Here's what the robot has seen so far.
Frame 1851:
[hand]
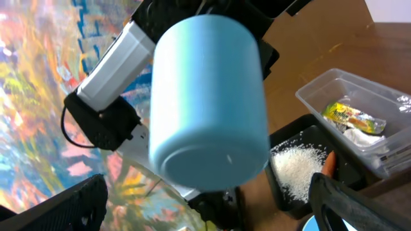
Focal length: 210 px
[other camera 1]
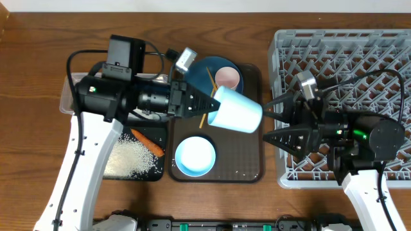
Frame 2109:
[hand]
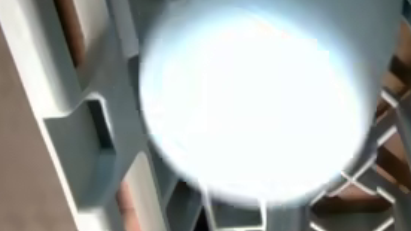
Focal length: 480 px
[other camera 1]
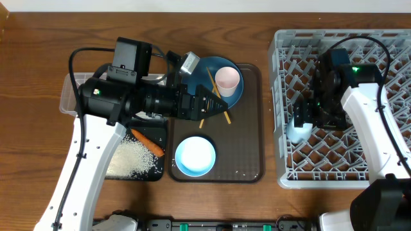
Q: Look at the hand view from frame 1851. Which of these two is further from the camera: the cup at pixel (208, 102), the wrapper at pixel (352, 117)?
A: My answer is the wrapper.
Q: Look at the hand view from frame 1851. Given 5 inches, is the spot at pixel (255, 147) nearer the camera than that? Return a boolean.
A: True
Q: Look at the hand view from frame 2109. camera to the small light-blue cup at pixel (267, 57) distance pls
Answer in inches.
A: About 4.0 inches from the camera.
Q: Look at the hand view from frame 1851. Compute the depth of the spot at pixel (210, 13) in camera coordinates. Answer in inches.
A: 7.4 inches, roughly.
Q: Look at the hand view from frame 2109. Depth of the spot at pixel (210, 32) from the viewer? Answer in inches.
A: It's 4.1 inches away.
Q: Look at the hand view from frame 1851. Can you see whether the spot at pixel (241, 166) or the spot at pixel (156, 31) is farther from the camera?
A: the spot at pixel (156, 31)
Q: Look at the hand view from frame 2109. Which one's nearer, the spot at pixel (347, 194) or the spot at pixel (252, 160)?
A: Pretty sure it's the spot at pixel (252, 160).
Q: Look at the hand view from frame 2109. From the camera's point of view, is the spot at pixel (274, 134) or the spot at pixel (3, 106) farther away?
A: That would be the spot at pixel (3, 106).
